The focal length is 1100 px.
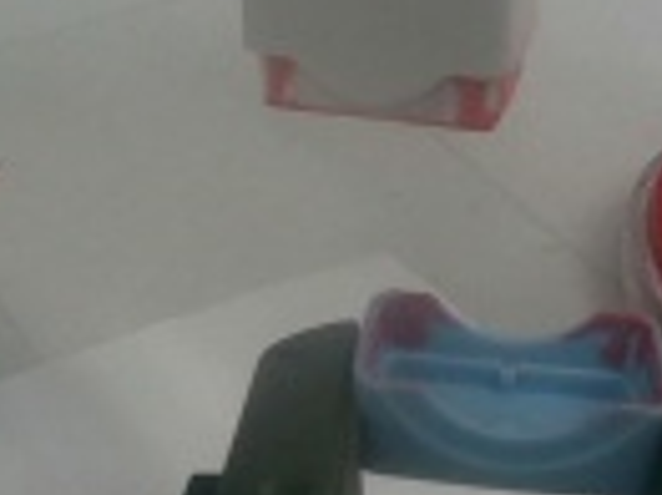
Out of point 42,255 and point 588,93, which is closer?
point 42,255

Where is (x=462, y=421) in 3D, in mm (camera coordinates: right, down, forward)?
(9, 12, 77)

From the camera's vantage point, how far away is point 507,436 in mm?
77

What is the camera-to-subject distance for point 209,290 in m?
0.19

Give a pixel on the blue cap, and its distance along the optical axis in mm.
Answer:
[507, 411], 78 mm

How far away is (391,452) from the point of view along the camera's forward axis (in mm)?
79

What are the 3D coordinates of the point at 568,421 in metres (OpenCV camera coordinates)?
(0.017, 0.013, 0.077)

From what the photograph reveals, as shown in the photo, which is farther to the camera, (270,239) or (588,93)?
(588,93)

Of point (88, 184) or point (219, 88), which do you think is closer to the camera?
point (88, 184)

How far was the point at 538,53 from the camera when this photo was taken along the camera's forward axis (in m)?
0.25

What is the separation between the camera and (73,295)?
7.34 inches

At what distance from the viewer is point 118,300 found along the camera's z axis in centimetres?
18.6

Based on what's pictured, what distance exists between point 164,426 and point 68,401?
15mm

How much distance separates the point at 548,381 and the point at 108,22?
0.19m

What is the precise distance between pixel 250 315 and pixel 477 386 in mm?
106

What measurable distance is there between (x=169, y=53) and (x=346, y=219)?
0.07m

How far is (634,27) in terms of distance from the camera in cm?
25.9

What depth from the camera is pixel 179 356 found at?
0.17m
